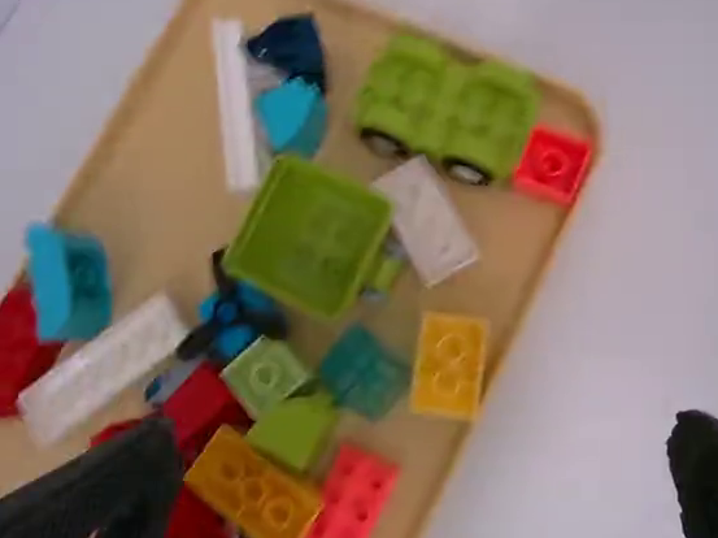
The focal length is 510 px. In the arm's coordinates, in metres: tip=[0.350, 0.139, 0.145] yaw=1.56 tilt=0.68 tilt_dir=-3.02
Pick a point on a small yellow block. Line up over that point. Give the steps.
Small yellow block: pixel (451, 364)
Where the gripper would land: (460, 396)
Gap right in the image ~ -0.004 m
Gap up in the image ~ 0.015 m
Image right, in the arm's axes = (cos(yaw), sin(yaw)) = (cos(1.56), sin(1.56)) = (0.011, 1.000)
Image up, in the arm's axes = (-sin(yaw), cos(yaw)) = (-1.000, 0.011)
Move = gap right * image right + gap up * image up = -0.004 * (0.011, 1.000) + 0.015 * (-1.000, 0.011) = (-0.015, -0.004) m
Target = tip + move = (0.350, 0.139) + (-0.015, -0.004) = (0.335, 0.135) m
Distance to move = sqrt((-0.015)**2 + (-0.004)**2) = 0.016 m
Lined up already (within 0.02 m)? 0.016 < 0.02, so yes
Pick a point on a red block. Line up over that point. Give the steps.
Red block: pixel (555, 165)
Where the gripper would land: (460, 396)
Gap right in the image ~ 0.052 m
Gap up in the image ~ 0.114 m
Image right, in the arm's axes = (cos(yaw), sin(yaw)) = (cos(1.56), sin(1.56)) = (0.011, 1.000)
Image up, in the arm's axes = (-sin(yaw), cos(yaw)) = (-1.000, 0.011)
Move = gap right * image right + gap up * image up = 0.052 * (0.011, 1.000) + 0.114 * (-1.000, 0.011) = (-0.113, 0.053) m
Target = tip + move = (0.350, 0.139) + (-0.113, 0.053) = (0.237, 0.192) m
Distance to move = sqrt((-0.113)**2 + 0.053**2) = 0.125 m
Lined up already (within 0.02 m)? 0.125 >= 0.02, so no
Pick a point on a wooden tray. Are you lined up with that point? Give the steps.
Wooden tray: pixel (155, 194)
Where the gripper would land: (460, 396)
Gap right in the image ~ -0.180 m
Gap up in the image ~ 0.115 m
Image right, in the arm's axes = (cos(yaw), sin(yaw)) = (cos(1.56), sin(1.56)) = (0.011, 1.000)
Image up, in the arm's axes = (-sin(yaw), cos(yaw)) = (-1.000, 0.011)
Move = gap right * image right + gap up * image up = -0.180 * (0.011, 1.000) + 0.115 * (-1.000, 0.011) = (-0.117, -0.179) m
Target = tip + move = (0.350, 0.139) + (-0.117, -0.179) = (0.233, -0.040) m
Distance to move = sqrt((-0.117)**2 + (-0.179)**2) = 0.214 m
Lined up (within 0.02 m)? 0.214 >= 0.02, so no
